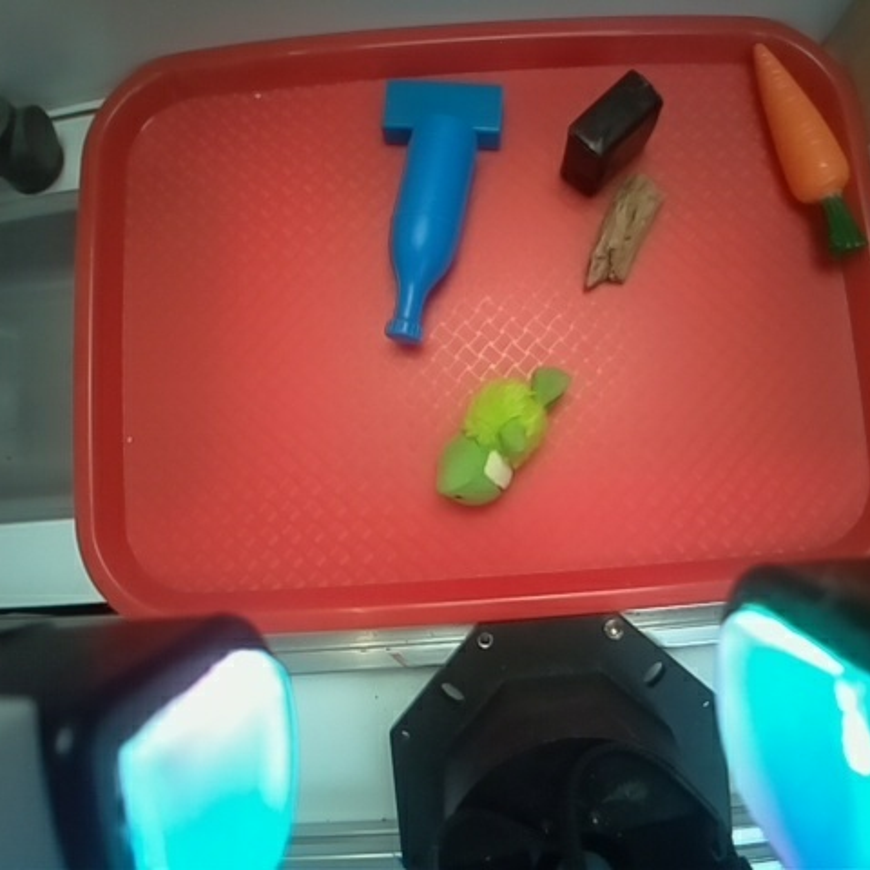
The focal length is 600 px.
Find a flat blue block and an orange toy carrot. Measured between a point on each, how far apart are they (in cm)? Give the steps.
Flat blue block: at (443, 109), depth: about 29.4 cm
Orange toy carrot: at (805, 118), depth: about 29.0 cm
Difference in the image plane: about 18.3 cm
Depth difference = 29.4 - 29.0 = 0.4 cm
Distance = sqrt(difference in the image plane^2 + depth difference^2) = sqrt(18.3^2 + 0.4^2) = 18.3 cm
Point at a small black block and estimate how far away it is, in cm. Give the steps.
Position in the image: (613, 133)
Opposite edges: (564, 179), (655, 88)
Apparent size = sqrt((655 - 564)^2 + (179 - 88)^2) = 129 px
Actual size: about 5.8 cm
Depth = focal length * actual size / apparent size = 600 * 5.8 / 129 = 27.0 cm
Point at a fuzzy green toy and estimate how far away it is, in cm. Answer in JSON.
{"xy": [493, 437], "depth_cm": 26.2}
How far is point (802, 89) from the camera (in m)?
0.305
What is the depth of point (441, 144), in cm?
28.5
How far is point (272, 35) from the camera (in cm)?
29.7
